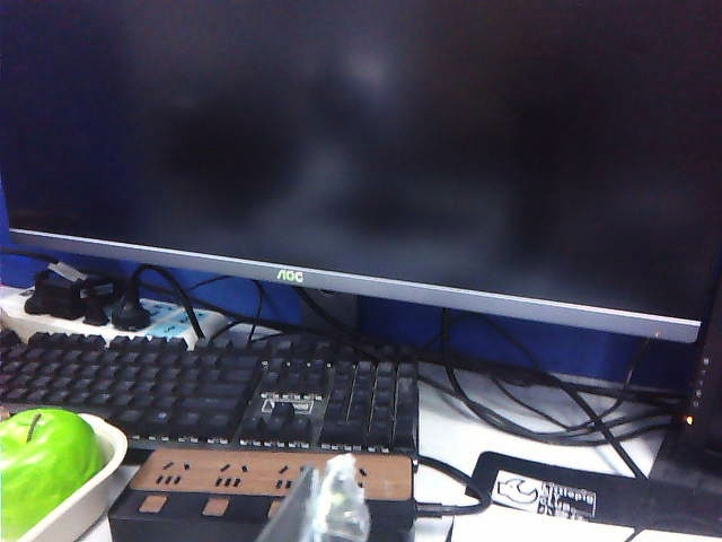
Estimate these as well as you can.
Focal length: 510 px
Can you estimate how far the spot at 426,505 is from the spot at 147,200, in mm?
341

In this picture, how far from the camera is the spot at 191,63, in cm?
40.6

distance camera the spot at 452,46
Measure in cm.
35.0

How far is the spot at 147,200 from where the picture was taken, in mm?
458

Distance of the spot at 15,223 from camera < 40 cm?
No.

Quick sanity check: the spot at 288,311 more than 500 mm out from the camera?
Yes.

